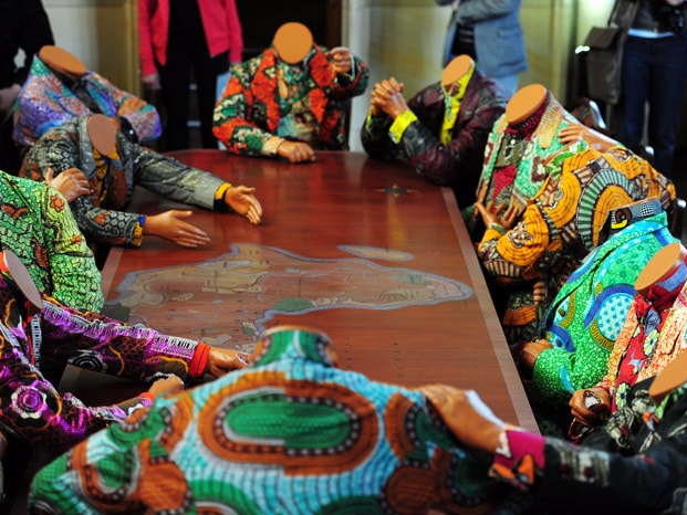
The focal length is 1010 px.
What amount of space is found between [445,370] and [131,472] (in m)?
0.88

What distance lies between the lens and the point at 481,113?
348 centimetres

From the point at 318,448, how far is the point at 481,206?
6.59 ft

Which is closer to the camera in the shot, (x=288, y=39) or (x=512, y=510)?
(x=512, y=510)

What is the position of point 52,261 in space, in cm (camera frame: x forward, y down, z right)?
(240, 1, -69)

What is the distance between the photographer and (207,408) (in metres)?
1.31

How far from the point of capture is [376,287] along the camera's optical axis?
8.26 ft

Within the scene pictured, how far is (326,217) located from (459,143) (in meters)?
0.65

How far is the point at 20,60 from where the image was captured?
5.55 meters

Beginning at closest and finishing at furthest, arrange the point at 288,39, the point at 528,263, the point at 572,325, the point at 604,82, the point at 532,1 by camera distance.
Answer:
1. the point at 572,325
2. the point at 528,263
3. the point at 288,39
4. the point at 604,82
5. the point at 532,1

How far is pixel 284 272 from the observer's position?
2628mm

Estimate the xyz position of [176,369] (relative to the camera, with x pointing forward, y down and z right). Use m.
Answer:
(2.03, 0.23, -0.34)

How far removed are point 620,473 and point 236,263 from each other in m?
1.55

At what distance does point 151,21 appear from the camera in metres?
5.01

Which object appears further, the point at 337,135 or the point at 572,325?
the point at 337,135

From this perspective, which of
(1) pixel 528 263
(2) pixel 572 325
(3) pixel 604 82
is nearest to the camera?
(2) pixel 572 325

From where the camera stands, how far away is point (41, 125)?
3.52 m

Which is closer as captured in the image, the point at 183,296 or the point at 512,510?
the point at 512,510

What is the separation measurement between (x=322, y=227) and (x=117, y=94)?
133 cm

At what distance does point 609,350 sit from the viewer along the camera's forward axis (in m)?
2.12

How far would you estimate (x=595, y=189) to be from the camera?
2553 mm

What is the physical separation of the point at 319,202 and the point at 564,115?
2.69ft

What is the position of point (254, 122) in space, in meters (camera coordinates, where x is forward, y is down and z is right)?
(3.98, -0.53, -0.35)
